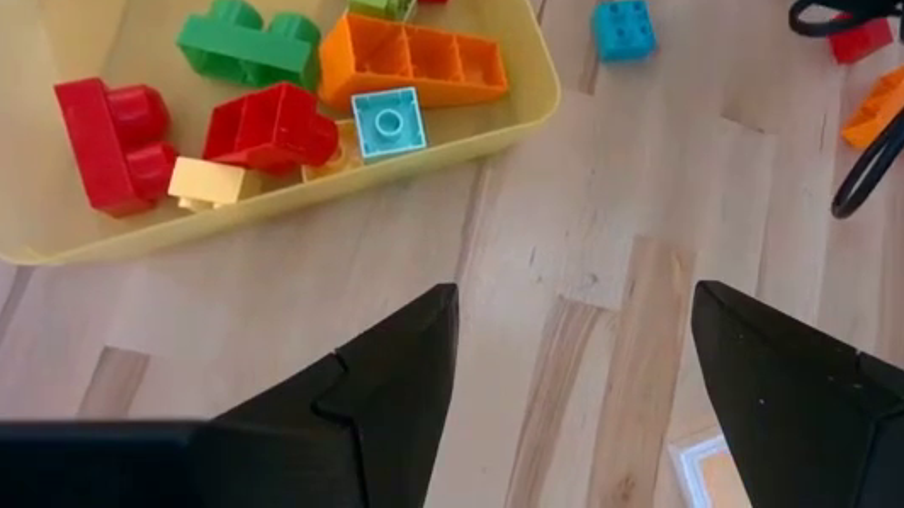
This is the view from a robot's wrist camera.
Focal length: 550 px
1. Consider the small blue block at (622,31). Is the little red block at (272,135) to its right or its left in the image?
left
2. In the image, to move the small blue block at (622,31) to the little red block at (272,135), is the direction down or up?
down
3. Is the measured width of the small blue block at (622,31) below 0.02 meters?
no
